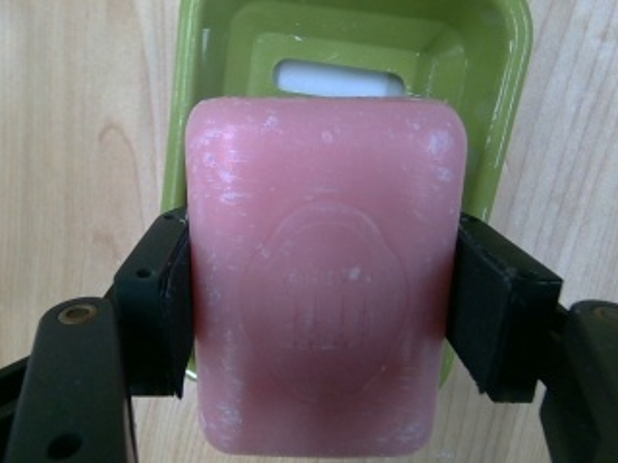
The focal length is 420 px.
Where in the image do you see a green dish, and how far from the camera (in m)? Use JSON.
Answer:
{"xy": [503, 107], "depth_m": 0.115}

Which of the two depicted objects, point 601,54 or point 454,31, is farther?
point 601,54

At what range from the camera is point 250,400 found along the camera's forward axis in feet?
0.265

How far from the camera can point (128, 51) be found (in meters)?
0.147

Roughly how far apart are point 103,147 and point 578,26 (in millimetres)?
170

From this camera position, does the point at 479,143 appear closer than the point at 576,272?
Yes

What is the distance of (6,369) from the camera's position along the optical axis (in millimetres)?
64

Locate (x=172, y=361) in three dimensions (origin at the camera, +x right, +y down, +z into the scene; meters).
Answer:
(-0.024, 0.023, 0.072)

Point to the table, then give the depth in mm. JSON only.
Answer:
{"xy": [597, 145], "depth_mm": 151}

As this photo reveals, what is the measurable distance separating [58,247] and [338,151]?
0.140m

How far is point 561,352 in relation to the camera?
72 mm

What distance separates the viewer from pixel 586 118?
14.9 cm

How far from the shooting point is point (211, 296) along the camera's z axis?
3.03 inches

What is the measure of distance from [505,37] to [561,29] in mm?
48

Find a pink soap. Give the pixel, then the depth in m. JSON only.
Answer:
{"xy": [321, 271], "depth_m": 0.075}

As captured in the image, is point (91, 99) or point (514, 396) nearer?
point (514, 396)

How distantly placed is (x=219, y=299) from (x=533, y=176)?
126 mm

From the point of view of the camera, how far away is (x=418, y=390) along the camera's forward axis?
82 millimetres

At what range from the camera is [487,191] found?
11.9 cm

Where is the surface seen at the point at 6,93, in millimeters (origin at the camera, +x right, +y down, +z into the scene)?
(-116, -53, 150)
